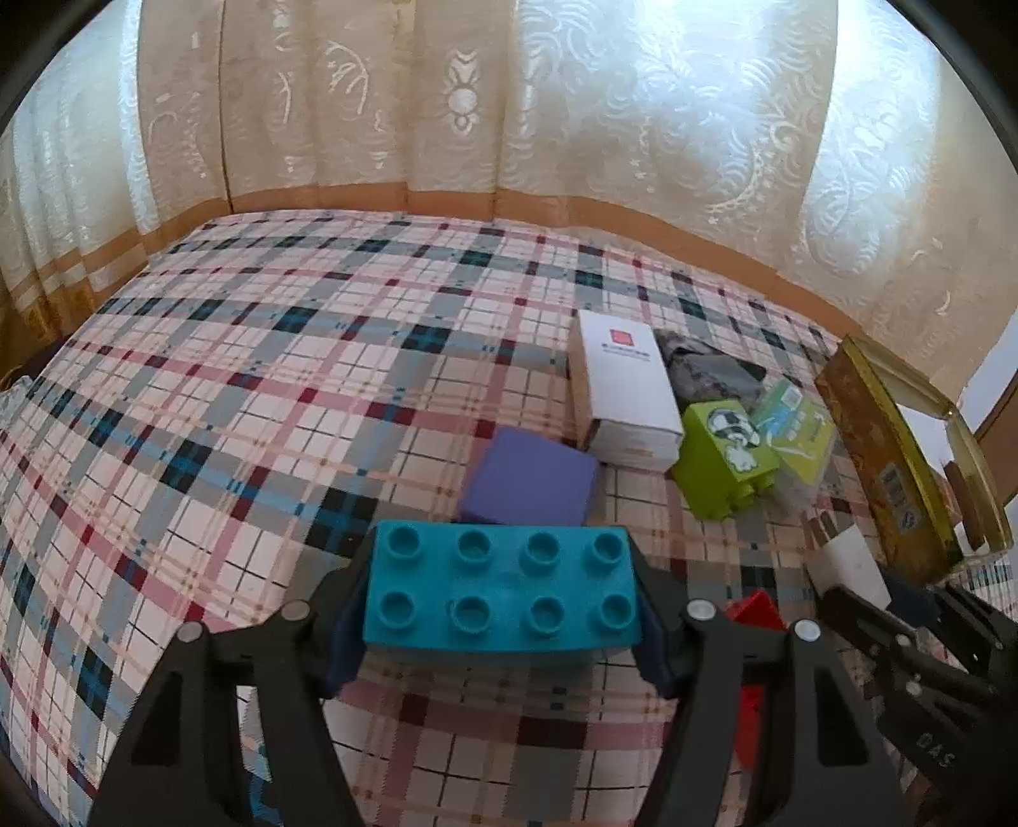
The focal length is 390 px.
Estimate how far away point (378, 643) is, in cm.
7.4
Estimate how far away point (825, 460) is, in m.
0.142
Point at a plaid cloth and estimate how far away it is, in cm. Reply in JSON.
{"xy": [302, 377], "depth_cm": 16.8}
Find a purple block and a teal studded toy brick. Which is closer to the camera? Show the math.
Purple block: at (528, 481), depth ≈ 12.4 cm
Teal studded toy brick: at (446, 587), depth ≈ 8.2 cm
Depths: 8.2 < 12.4
Closer: teal studded toy brick
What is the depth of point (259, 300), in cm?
20.8
